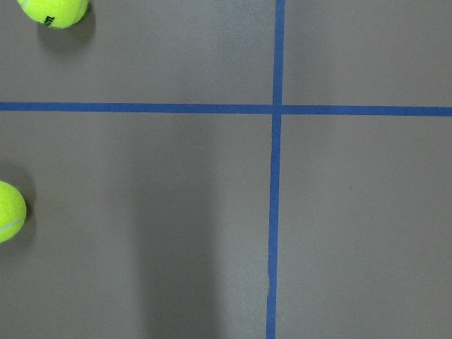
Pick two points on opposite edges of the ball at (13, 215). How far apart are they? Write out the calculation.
Actual size ≈ 5.1 cm
Edge pixels: (13, 187), (13, 236)
Apparent size = 236 - 187 = 49 px
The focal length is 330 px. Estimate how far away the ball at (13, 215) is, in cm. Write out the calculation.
Distance from the camera = focal length * actual size / apparent size = 330 * 5.1 / 49 = 34.3 cm
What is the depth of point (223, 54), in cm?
36.0
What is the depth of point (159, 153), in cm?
36.6
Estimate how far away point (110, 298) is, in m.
0.372
